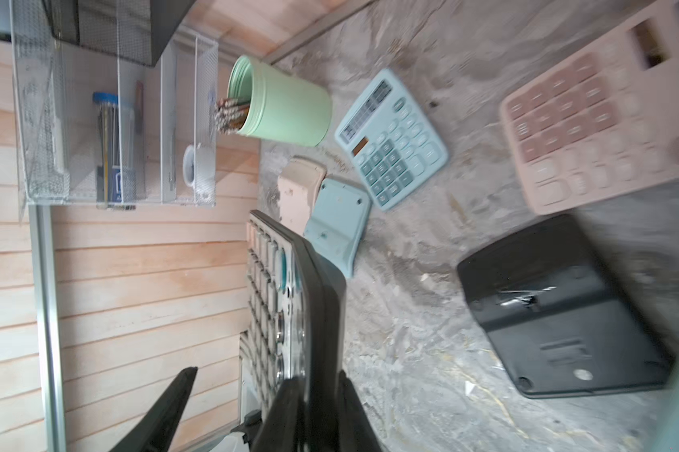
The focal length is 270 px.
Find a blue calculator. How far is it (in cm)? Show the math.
Position in the image: (386, 135)
Endpoints: (358, 97), (418, 186)
Apparent span = sqrt((418 - 358)**2 + (186 - 97)**2) = 107 px
Actual span ~ 15.5 cm
Distance = focal length * actual span / apparent span = 270 * 15.5 / 107 = 39.1 cm
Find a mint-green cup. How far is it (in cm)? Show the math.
Position in the image: (289, 113)
Endpoints: (228, 88), (327, 131)
Apparent span = sqrt((327 - 228)**2 + (131 - 88)**2) = 108 px
Actual span ~ 17.4 cm
Distance = focal length * actual span / apparent span = 270 * 17.4 / 108 = 43.5 cm
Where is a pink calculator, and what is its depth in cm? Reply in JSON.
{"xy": [612, 126], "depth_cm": 22.2}
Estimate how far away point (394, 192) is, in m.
0.381
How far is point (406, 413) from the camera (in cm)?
40.2
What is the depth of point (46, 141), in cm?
44.3
